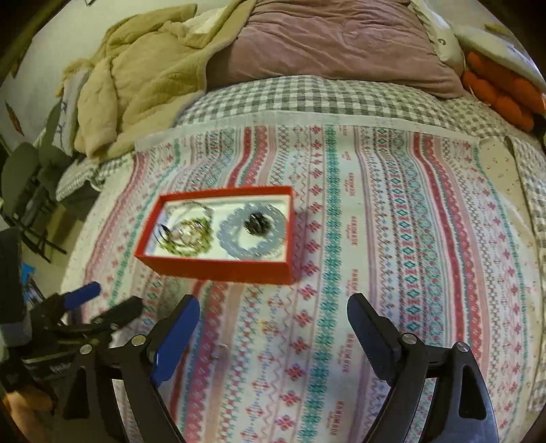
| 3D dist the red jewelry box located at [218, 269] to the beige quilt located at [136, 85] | 765 millimetres. |
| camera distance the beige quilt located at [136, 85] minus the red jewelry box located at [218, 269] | 265 millimetres. |
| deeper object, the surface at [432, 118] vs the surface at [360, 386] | The surface at [432, 118]. |
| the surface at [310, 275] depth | 227 millimetres. |
